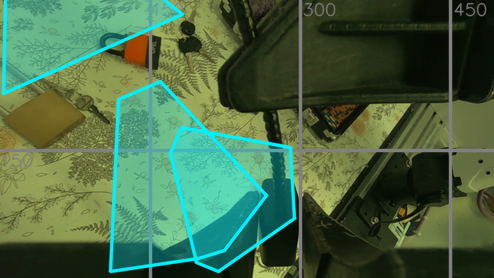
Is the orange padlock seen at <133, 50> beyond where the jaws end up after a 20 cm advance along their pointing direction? yep
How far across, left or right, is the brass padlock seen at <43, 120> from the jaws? 26 cm to the left
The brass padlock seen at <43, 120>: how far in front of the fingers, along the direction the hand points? roughly 15 cm
